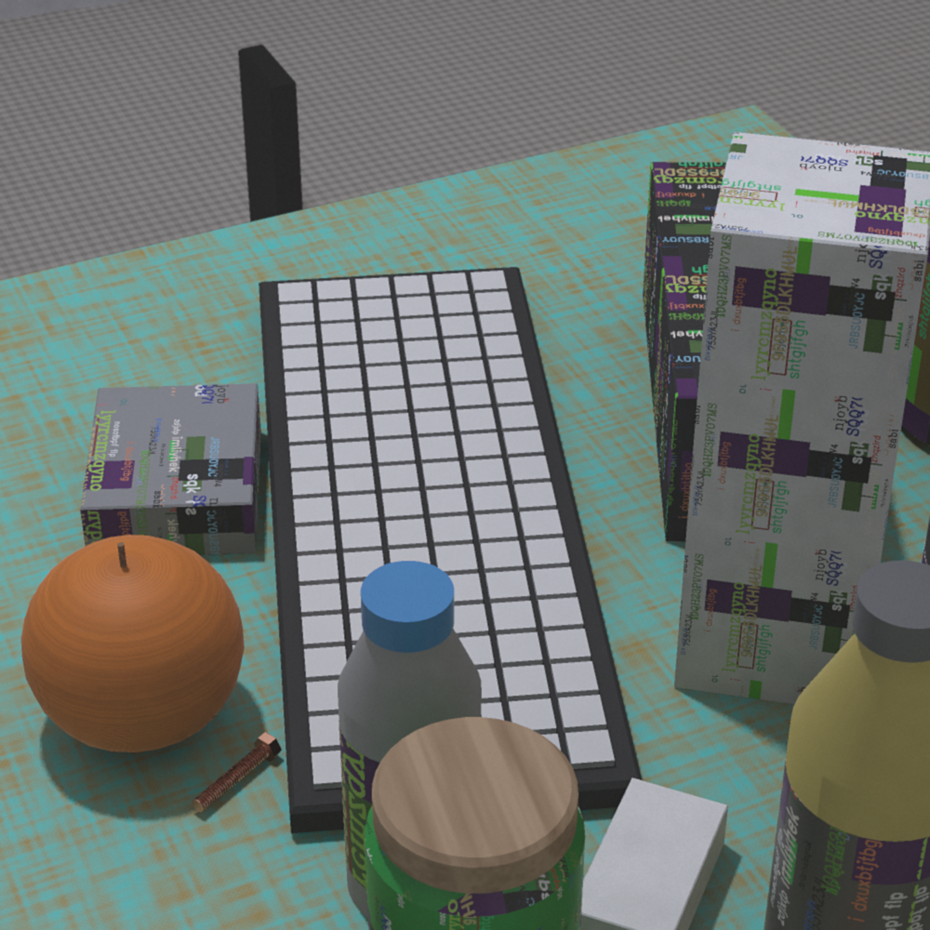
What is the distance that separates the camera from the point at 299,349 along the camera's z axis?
100.1cm

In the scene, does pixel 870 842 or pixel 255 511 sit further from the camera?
pixel 255 511

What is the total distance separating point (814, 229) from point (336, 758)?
0.853 ft

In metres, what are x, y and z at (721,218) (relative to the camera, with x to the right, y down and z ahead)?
(0.086, -0.083, 0.720)

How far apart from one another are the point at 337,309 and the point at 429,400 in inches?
3.45

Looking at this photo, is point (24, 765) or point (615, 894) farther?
point (24, 765)

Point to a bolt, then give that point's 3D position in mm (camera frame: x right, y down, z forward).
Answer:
[238,771], at (-85, 115, 798)

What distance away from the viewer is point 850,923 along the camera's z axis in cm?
66.0

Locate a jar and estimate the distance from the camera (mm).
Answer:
[474,831], 616 mm

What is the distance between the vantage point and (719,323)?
736mm

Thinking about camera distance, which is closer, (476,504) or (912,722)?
(912,722)

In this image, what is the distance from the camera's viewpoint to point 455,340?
1.006 meters

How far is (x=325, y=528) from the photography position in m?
0.895

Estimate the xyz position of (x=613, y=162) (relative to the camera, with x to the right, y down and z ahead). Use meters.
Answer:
(0.082, -0.167, 1.175)

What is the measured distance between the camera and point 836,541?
78.2cm

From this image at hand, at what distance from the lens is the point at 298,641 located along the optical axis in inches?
33.23

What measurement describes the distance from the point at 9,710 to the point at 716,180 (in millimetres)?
413

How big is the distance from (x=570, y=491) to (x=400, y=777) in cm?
30.6

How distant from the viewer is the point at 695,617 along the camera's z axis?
0.818 metres
